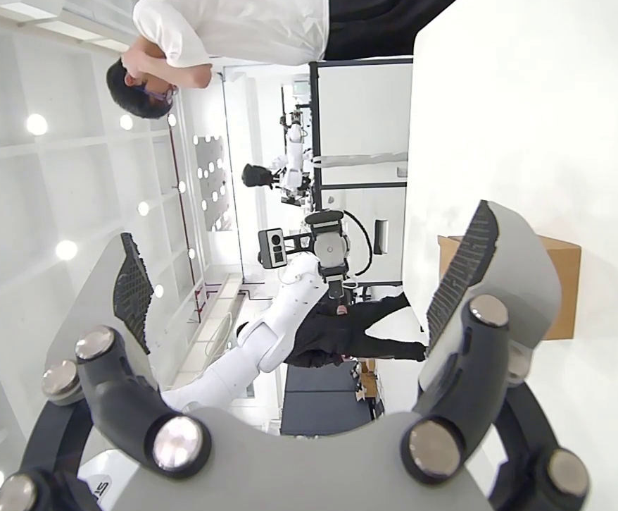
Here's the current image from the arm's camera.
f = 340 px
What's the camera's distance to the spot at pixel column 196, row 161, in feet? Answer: Roughly 24.2 ft.
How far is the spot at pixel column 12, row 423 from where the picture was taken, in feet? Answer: Roughly 19.9 ft.
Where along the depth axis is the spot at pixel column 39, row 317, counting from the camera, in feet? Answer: Roughly 21.0 ft.
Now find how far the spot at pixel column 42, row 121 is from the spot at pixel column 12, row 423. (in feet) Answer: Roughly 18.2 ft.
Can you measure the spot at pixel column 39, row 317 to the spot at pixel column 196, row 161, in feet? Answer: Roughly 13.9 ft.
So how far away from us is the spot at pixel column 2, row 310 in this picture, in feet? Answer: Roughly 19.0 ft.
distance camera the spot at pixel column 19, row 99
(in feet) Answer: Roughly 18.8 ft.
